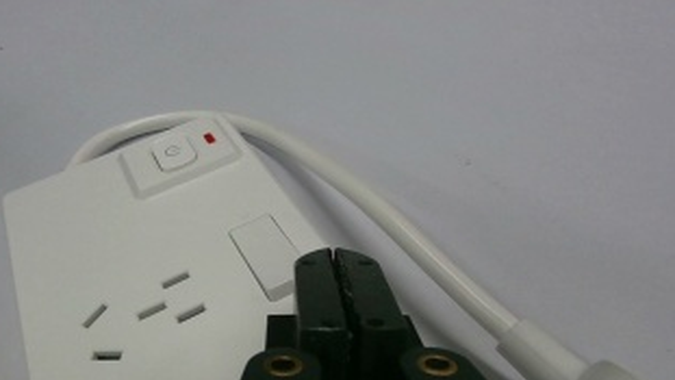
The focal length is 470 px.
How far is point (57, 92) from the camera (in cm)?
25.1
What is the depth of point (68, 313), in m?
0.127
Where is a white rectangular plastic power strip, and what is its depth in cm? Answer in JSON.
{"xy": [159, 235], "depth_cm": 14.1}
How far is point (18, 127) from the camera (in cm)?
23.4
